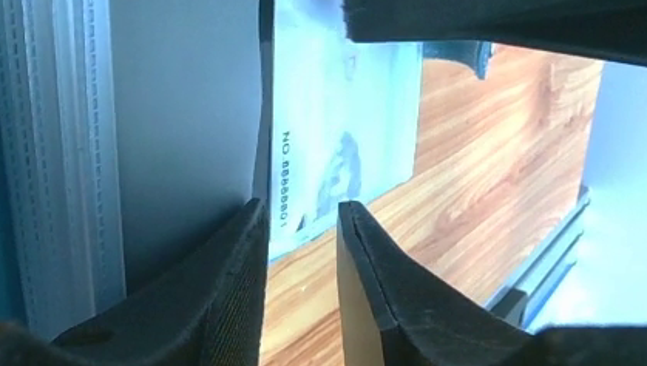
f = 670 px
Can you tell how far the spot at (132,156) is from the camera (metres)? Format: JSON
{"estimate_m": 0.106}

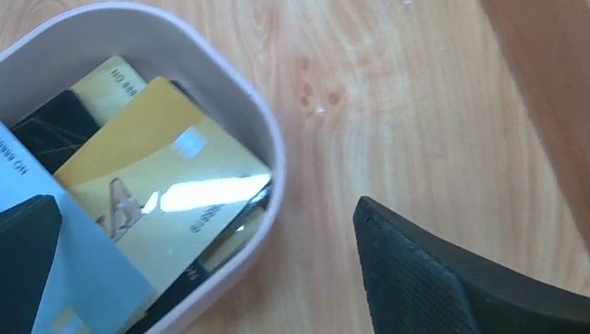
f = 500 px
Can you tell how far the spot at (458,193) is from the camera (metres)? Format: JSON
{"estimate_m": 0.193}

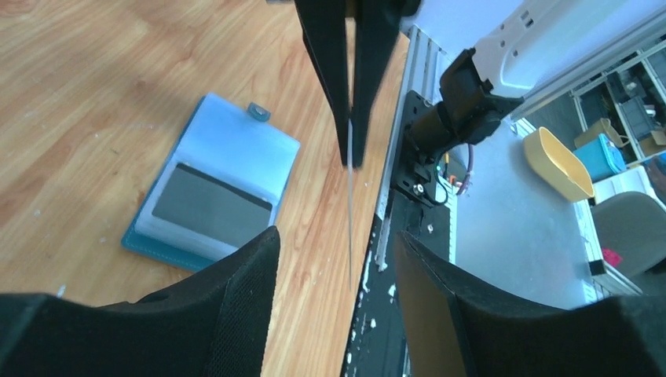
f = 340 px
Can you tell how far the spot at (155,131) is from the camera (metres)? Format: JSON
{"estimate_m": 0.283}

